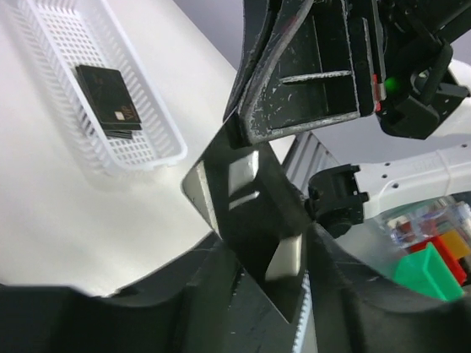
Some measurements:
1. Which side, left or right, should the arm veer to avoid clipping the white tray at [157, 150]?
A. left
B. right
B
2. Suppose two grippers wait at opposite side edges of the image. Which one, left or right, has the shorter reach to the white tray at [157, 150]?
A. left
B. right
A
